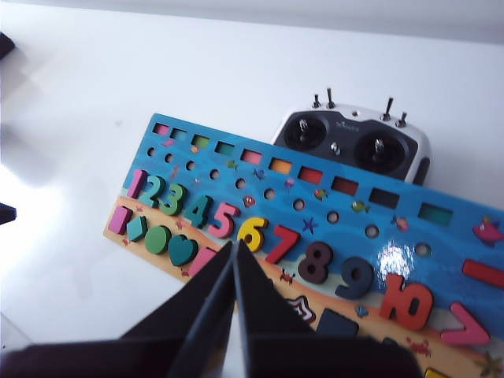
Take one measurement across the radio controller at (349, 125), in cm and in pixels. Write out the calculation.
True size ~ 15.4 cm
Opposite edges: (296, 111), (429, 148)
Size in pixels = sqrt((429 - 296)**2 + (148 - 111)**2) = 138 px
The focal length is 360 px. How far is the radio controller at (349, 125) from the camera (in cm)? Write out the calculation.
Distance from the camera = focal length * true size / size in pixels = 360 * 15.4 / 138 = 40.2 cm
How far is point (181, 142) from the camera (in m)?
0.46
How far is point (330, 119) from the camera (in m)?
0.41
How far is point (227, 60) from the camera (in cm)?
62.6
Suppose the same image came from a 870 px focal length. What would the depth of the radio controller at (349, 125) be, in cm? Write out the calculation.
Distance from the camera = focal length * true size / size in pixels = 870 * 15.4 / 138 = 97.1 cm
